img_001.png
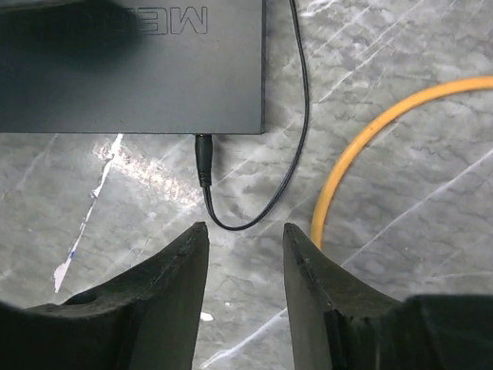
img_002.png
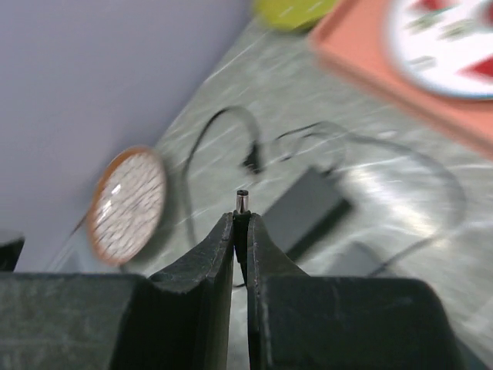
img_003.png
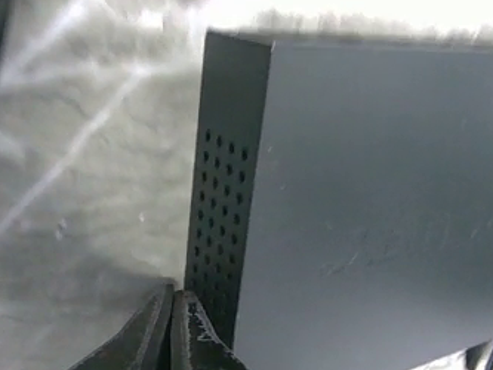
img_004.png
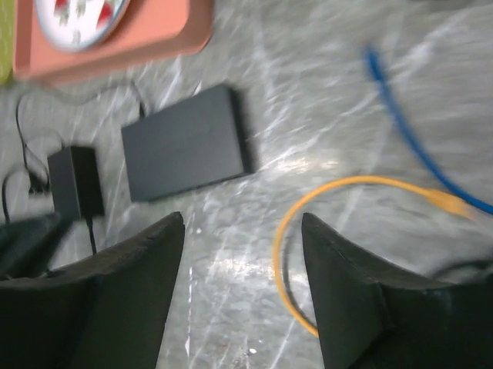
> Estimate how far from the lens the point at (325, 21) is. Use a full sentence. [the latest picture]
The picture puts the point at (325, 21) at a depth of 294 millimeters.
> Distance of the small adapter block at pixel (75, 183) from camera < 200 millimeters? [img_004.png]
No
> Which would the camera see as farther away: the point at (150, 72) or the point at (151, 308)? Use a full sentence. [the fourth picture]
Comparing how far the point at (150, 72) and the point at (151, 308) are from the camera, the farther is the point at (150, 72).
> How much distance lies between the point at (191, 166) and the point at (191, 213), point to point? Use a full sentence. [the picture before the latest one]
A string stretched from the point at (191, 166) to the point at (191, 213) would measure 12 millimeters.
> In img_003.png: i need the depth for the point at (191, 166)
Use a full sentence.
The camera is separated from the point at (191, 166) by 143 millimeters.
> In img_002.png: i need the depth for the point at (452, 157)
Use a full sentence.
The range from the camera to the point at (452, 157) is 298 millimeters.
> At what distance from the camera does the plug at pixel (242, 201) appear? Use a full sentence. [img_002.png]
The distance between the lens and the plug at pixel (242, 201) is 130 millimeters.
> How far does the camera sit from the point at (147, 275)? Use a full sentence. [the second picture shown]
The z-distance from the camera to the point at (147, 275) is 497 millimeters.
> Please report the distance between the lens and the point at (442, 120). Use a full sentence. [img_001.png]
The picture puts the point at (442, 120) at a depth of 182 millimeters.
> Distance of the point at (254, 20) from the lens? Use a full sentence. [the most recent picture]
The distance between the lens and the point at (254, 20) is 328 millimeters.
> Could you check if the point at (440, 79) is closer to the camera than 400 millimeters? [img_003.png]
Yes
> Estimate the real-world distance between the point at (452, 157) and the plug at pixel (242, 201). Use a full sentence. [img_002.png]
A string stretched from the point at (452, 157) to the plug at pixel (242, 201) would measure 265 millimeters.
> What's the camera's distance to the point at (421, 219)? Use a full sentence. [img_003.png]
Relative to the camera, the point at (421, 219) sits at a depth of 160 millimeters.
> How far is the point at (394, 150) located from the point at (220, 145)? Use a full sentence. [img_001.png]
Between the point at (394, 150) and the point at (220, 145), the distance is 89 millimeters.
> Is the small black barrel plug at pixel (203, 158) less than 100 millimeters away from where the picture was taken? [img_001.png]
No
